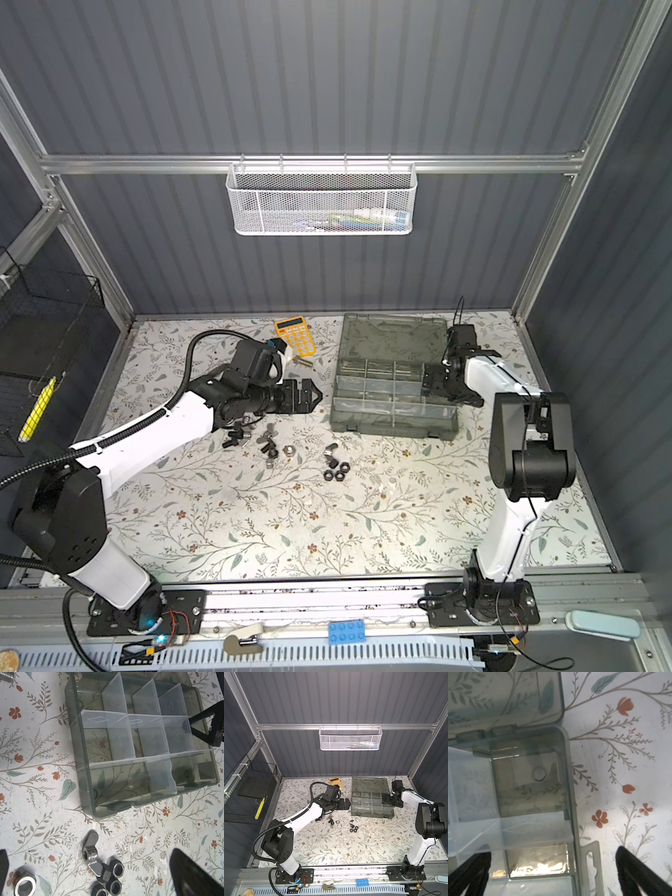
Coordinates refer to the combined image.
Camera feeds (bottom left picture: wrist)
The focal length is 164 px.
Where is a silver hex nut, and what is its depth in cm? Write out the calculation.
Location: (25, 886)
Opposite edges: (14, 884), (35, 885)
Size in pixels = √((35 - 14)² + (885 - 884)²) = 21 px
Real size ≈ 2.4 cm
Depth = focal length · real size / size in pixels = 164 · 2.4 / 21 = 18.7 cm
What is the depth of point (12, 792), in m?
0.213
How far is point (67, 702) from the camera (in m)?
0.258
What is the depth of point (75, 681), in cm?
22.5
